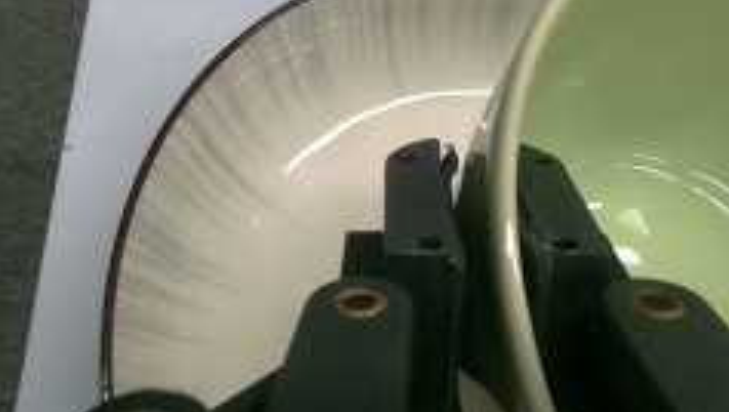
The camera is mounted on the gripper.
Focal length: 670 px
**I wonder if the spot at pixel (438, 216) is further away from the camera than the plate at (272, 146).**
Nope.

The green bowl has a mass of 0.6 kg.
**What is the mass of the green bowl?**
The green bowl has a mass of 0.6 kg.

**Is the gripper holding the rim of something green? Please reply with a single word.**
Yes

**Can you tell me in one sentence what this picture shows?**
A black gripper has its fingers on either side of the rim of a pale green bowl, with a cream dish with grey streaks and a dark rim on a pale surface beside it.

